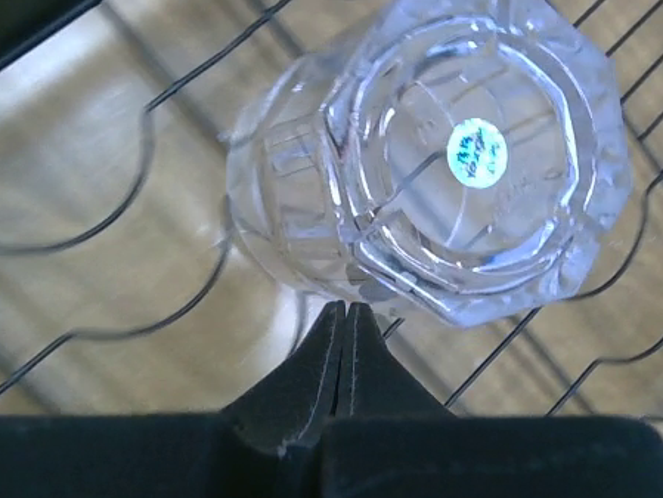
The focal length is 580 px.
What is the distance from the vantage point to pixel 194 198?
0.670 ft

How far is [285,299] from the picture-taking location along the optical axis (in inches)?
8.43

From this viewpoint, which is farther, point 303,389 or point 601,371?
point 601,371

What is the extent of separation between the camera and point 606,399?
25.3 centimetres

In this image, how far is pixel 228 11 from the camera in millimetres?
204

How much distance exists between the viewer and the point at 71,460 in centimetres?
3.4

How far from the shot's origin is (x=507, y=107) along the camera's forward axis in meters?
0.169

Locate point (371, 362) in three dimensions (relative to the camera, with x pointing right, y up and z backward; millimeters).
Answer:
(7, -20, -102)

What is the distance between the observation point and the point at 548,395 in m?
0.246

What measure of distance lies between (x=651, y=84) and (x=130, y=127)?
0.718 feet

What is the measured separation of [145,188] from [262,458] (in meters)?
0.171

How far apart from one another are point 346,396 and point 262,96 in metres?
0.144

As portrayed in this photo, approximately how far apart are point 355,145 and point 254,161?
4.8cm

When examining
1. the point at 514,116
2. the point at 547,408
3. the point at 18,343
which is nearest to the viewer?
the point at 514,116

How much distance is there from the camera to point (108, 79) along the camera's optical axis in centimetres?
19.5

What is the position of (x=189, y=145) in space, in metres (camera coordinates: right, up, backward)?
(-0.049, 0.036, -0.203)

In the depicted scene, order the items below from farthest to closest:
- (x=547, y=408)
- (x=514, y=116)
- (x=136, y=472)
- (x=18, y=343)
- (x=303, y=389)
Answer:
1. (x=547, y=408)
2. (x=18, y=343)
3. (x=514, y=116)
4. (x=303, y=389)
5. (x=136, y=472)

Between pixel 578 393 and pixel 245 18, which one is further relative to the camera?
pixel 578 393

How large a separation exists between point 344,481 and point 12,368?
192 millimetres

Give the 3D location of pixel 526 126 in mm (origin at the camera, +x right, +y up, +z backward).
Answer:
(58, 37, -169)

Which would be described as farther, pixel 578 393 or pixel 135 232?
pixel 578 393

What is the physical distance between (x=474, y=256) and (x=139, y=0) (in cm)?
13.9

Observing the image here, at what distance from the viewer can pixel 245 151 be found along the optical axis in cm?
20.3
